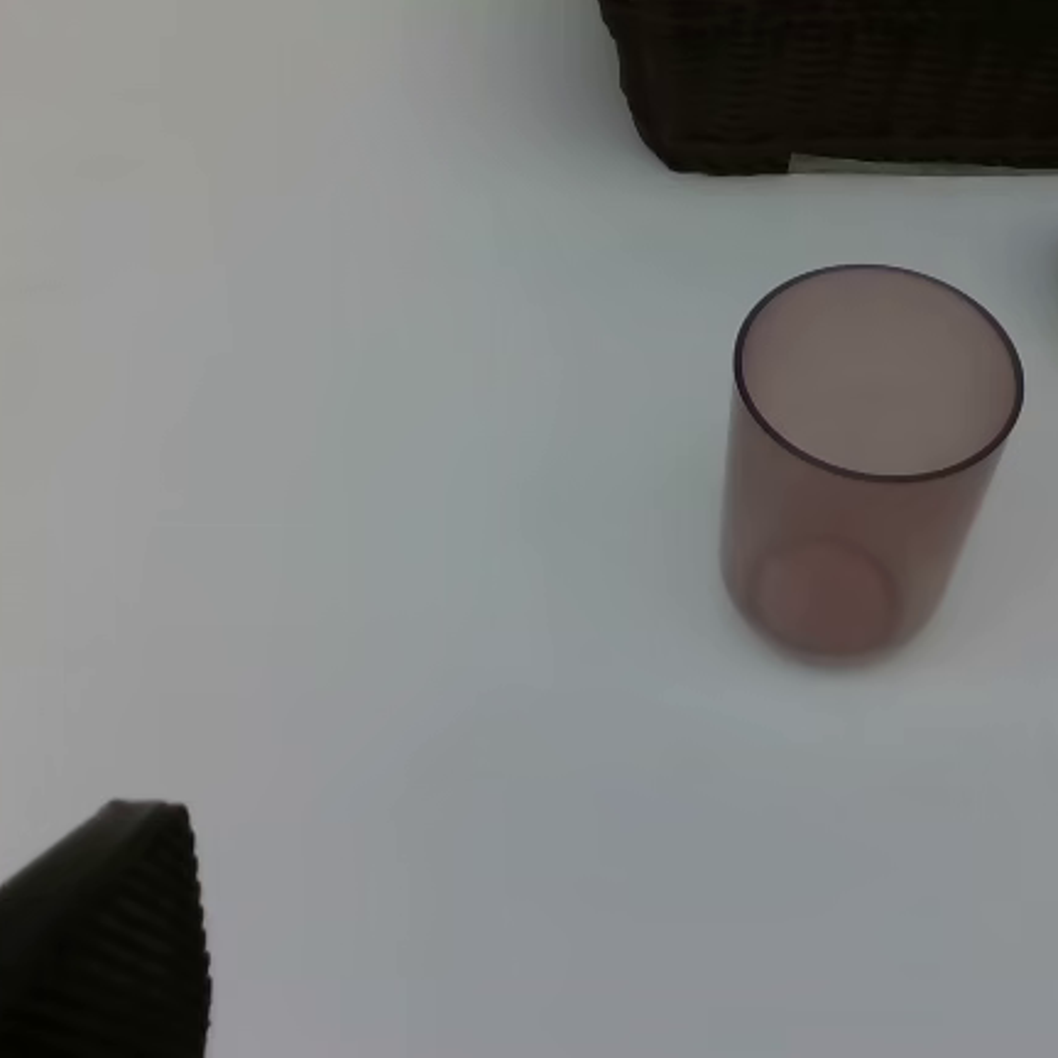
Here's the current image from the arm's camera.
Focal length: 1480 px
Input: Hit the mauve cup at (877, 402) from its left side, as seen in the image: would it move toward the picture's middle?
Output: no
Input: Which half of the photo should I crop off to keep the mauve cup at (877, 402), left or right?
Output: left
